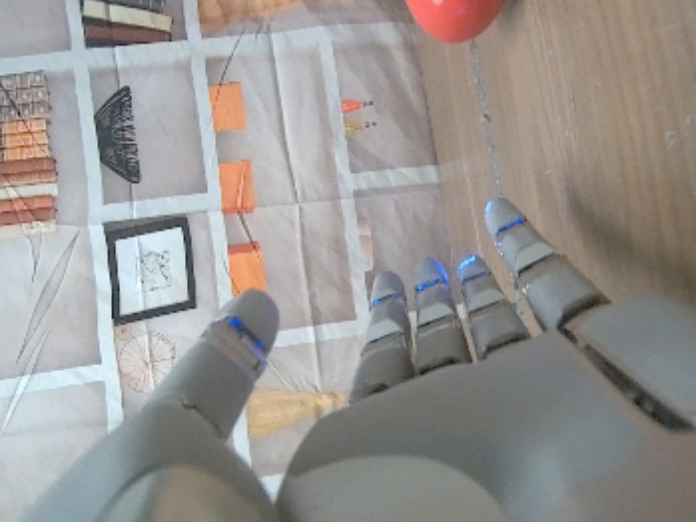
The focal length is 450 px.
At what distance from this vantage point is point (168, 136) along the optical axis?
23.03 inches

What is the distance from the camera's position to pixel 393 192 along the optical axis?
21.98 inches

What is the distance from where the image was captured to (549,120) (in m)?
0.199

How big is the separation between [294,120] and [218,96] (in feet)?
0.313

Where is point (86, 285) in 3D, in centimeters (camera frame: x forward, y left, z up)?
(57.8, 29.5, -2.7)

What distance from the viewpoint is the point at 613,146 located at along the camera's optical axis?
14.7 cm

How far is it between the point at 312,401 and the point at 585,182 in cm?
44.0

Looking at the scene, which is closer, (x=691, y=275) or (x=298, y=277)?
(x=691, y=275)

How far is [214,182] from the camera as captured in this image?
57.5cm

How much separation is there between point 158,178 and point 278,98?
16.7cm

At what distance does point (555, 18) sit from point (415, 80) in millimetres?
404

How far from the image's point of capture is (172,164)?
58.1cm

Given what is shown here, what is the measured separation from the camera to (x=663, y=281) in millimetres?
130

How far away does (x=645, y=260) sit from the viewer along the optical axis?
139 mm

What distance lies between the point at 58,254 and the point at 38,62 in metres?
0.215

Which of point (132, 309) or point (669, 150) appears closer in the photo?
point (669, 150)

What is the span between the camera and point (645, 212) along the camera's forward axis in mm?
135

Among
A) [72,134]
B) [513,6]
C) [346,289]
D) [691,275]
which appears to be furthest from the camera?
[72,134]

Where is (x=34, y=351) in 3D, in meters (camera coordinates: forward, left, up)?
(0.577, 0.347, -0.095)

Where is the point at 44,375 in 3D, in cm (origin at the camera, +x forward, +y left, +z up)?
(57.4, 33.5, -12.0)

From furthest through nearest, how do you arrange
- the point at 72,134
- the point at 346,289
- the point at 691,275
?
the point at 72,134, the point at 346,289, the point at 691,275

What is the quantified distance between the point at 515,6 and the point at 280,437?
48.1 centimetres

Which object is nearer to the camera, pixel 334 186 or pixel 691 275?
pixel 691 275
